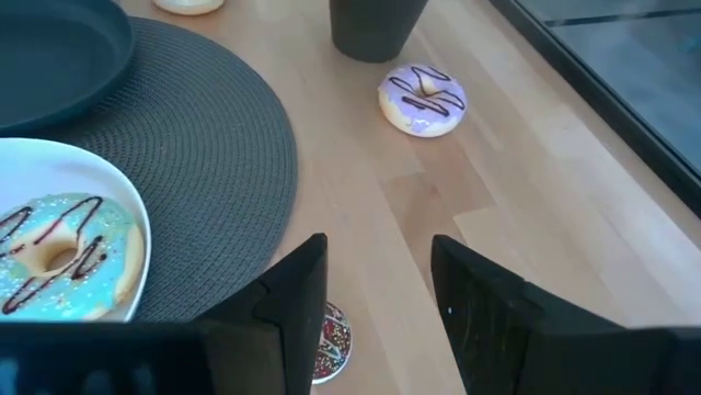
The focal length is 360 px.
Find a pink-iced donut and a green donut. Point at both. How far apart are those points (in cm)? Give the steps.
Pink-iced donut: pixel (422, 98), depth ~ 32.2 cm
Green donut: pixel (60, 255), depth ~ 21.0 cm
Offset across the image ~ 26.9 cm
Depth offset = 32.2 - 21.0 = 11.2 cm
Distance = sqrt(offset across the image**2 + depth offset**2) = sqrt(26.9**2 + 11.2**2) = 29.1 cm
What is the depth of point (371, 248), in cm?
26.4
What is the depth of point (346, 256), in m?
0.26
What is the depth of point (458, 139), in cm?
34.0
